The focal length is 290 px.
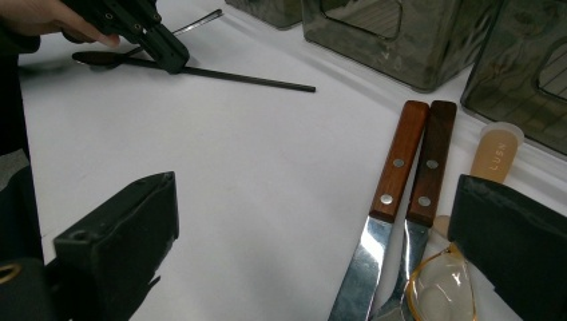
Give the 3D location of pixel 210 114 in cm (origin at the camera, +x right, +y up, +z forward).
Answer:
(-5.9, 3.8, 23.7)

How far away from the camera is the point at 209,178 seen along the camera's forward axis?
190 millimetres

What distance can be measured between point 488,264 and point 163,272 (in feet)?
0.464

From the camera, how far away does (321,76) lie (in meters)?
0.251

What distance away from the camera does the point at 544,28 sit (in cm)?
14.2

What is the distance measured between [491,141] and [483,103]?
0.124 ft

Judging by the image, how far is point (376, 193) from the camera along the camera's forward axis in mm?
155

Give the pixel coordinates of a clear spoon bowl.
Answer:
(443, 286)

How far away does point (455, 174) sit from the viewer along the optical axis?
16.6cm

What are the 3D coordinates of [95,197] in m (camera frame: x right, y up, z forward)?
(-0.125, -0.025, 0.193)

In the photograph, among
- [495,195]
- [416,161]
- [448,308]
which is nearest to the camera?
[495,195]

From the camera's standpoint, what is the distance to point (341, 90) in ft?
0.764

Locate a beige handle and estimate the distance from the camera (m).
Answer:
(496, 153), 0.153 m

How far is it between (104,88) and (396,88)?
275 millimetres

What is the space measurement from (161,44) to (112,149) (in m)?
0.109

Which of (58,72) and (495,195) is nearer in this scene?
(495,195)

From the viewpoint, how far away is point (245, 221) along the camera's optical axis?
0.540 feet

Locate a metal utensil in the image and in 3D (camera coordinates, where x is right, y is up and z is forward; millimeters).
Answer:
(195, 22), at (-113, 179, 374)

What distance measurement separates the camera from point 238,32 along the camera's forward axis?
33.4 cm

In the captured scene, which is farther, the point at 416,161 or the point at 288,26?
the point at 288,26
